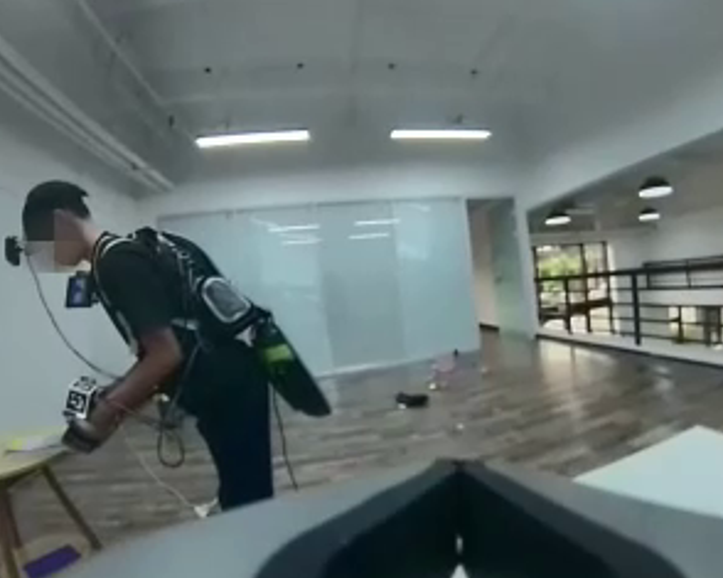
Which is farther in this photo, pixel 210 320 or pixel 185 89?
pixel 185 89

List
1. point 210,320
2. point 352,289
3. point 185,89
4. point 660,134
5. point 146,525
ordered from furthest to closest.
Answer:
1. point 352,289
2. point 185,89
3. point 660,134
4. point 146,525
5. point 210,320

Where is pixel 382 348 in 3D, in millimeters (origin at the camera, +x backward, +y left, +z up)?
(-4652, -248, -738)

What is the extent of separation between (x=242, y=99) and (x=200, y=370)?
12.356 feet

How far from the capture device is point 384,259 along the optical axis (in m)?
4.694

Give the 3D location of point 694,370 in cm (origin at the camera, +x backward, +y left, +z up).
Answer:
(-232.8, -277.0, -70.8)

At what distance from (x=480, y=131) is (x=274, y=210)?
8.502 feet

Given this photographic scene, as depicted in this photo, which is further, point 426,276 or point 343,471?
point 426,276

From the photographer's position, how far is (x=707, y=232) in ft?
11.647

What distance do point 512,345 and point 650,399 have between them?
2.605m

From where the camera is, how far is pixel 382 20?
9.772ft

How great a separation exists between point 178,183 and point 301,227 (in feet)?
5.322

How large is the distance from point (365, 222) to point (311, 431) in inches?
107.62

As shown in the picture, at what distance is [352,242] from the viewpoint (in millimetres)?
4670

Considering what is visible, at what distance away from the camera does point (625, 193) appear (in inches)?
158.95

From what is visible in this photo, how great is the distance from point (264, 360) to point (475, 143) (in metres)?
4.694

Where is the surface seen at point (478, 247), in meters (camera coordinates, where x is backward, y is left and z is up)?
(-5.574, -1.792, 0.662)

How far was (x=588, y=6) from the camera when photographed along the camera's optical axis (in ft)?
8.172

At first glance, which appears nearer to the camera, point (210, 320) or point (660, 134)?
point (210, 320)

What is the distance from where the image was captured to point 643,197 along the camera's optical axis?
4.016 meters

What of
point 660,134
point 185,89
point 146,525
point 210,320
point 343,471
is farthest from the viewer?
point 185,89

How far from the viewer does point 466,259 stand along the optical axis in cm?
480.0

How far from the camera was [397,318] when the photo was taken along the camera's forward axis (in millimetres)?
4678
